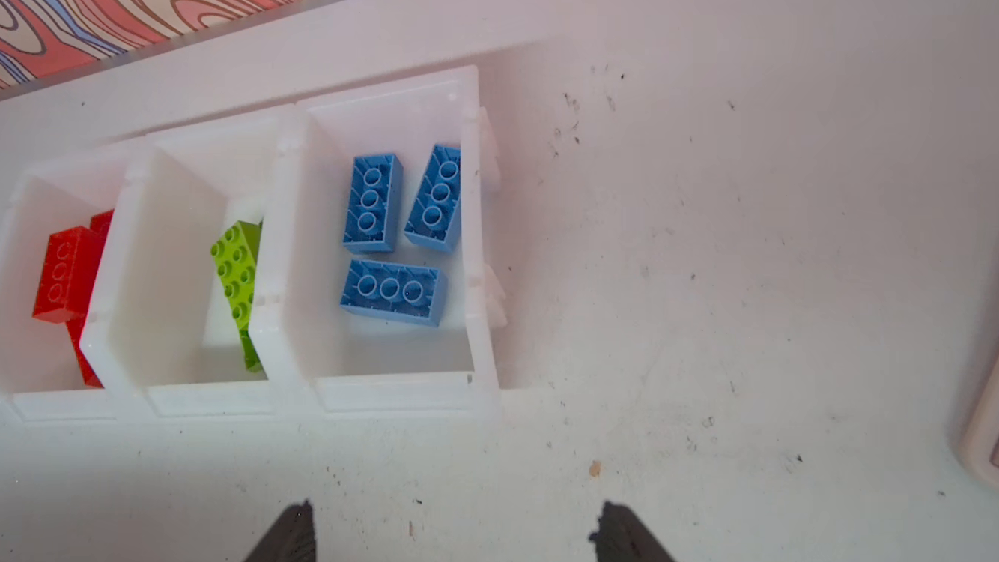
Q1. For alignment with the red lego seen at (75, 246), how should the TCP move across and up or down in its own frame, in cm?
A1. 27.8 cm to the left / 8.5 cm down

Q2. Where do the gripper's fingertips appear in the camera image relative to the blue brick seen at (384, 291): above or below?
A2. below

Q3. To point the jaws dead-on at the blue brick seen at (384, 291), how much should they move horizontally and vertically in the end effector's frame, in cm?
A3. 3.8 cm to the left / 8.1 cm down

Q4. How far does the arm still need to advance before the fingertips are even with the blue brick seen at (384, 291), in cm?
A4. ~21.3 cm

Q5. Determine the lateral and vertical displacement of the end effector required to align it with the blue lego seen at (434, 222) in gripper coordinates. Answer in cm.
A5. 0.6 cm to the left / 5.1 cm down

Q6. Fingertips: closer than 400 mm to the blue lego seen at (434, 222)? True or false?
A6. true

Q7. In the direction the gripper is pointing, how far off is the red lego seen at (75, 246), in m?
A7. ~0.282 m

